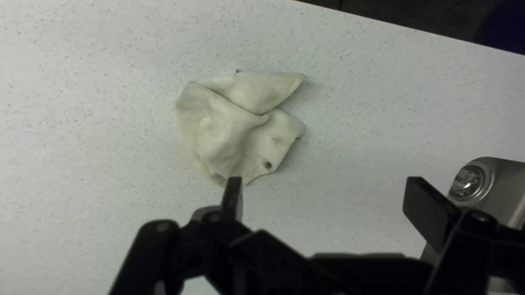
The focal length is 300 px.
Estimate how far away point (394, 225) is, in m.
0.49
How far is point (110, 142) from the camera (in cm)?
39.8
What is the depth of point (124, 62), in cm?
36.6
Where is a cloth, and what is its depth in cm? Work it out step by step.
Pixel: (241, 133)
Opposite edges: (180, 128), (303, 129)
Size in pixels = √((303 − 180)² + (129 − 128)²) = 123 px
Real size ≈ 16.2 cm
Distance from the camera = focal length × real size / size in pixels = 300 × 16.2 / 123 = 39.5 cm
